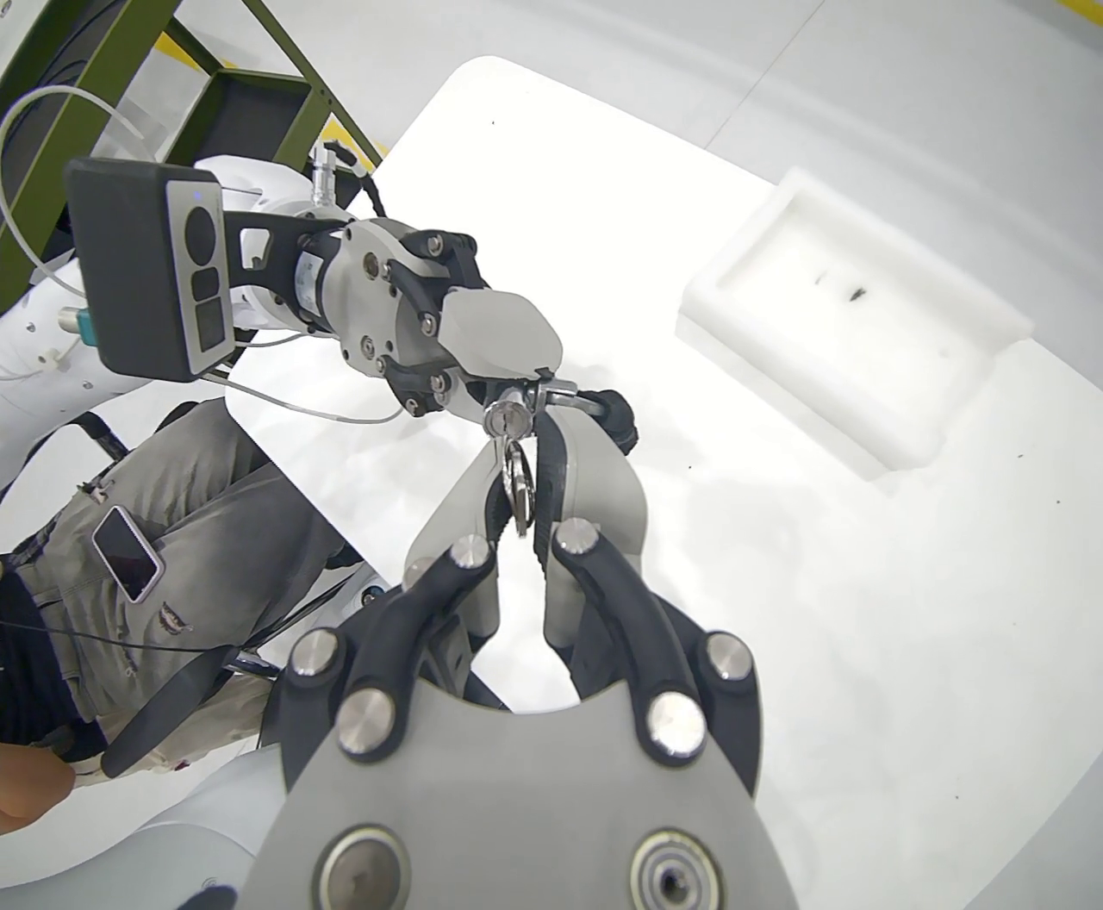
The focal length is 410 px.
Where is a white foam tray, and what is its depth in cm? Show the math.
Position in the image: (863, 430)
Edges: (798, 400), (908, 238)
Size in the image = sqrt((908 - 798)**2 + (400 - 238)**2) = 196 px
True size ~ 16.9 cm
Depth = focal length * true size / size in the image = 410 * 16.9 / 196 = 35.4 cm
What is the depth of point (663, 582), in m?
0.404
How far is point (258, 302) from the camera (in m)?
0.240
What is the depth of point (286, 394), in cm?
52.8
